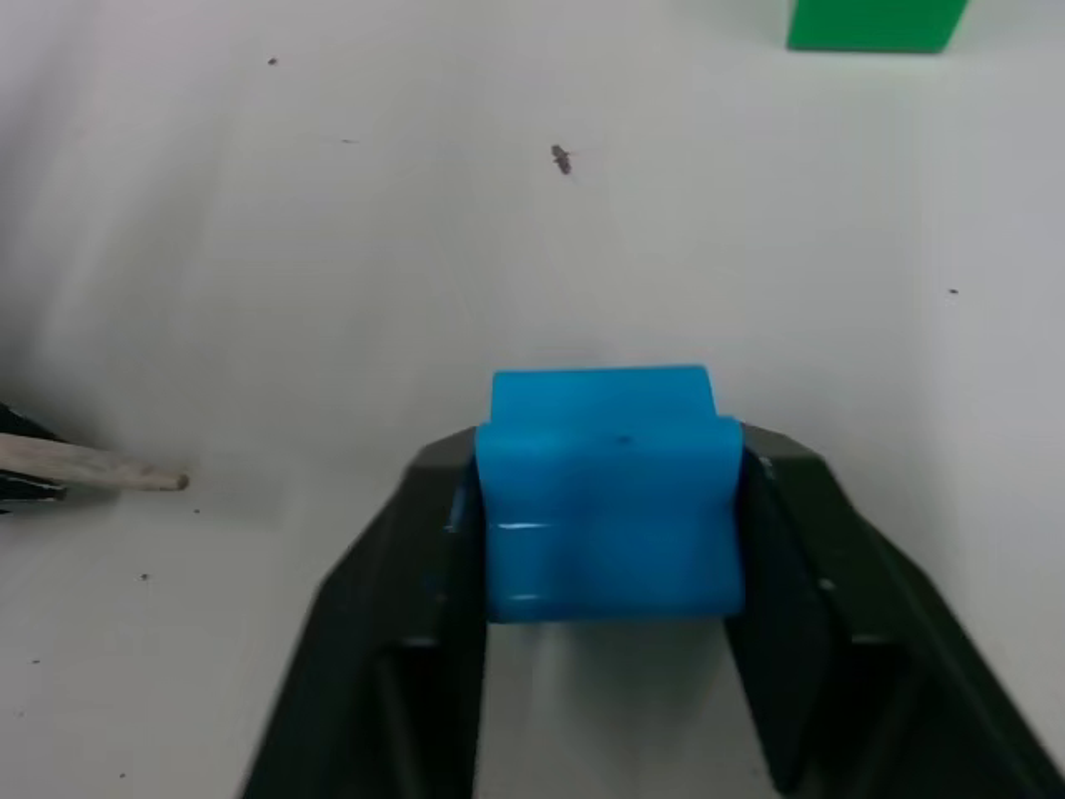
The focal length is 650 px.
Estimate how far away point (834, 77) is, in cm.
13.5
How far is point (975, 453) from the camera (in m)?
0.101
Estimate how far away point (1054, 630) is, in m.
0.090
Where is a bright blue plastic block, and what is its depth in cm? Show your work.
Pixel: (608, 466)
Opposite edges: (484, 498), (734, 489)
Size in pixels = sqrt((734 - 484)^2 + (498 - 489)^2) = 250 px
Real size ≈ 3.0 cm
Distance from the camera = focal length * real size / size in pixels = 650 * 3.0 / 250 = 7.8 cm
